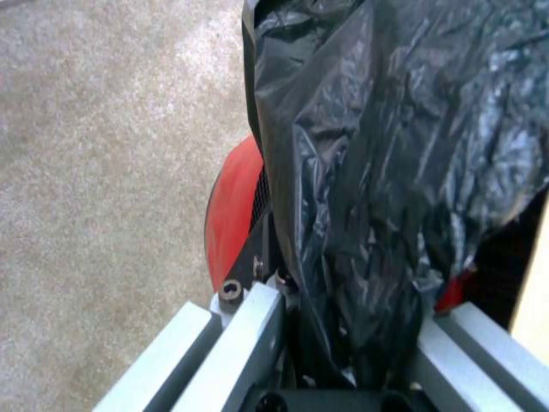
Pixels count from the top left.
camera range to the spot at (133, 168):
17 inches
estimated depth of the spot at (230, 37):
28 inches
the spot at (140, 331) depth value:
14 inches
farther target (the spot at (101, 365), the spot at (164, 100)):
the spot at (164, 100)
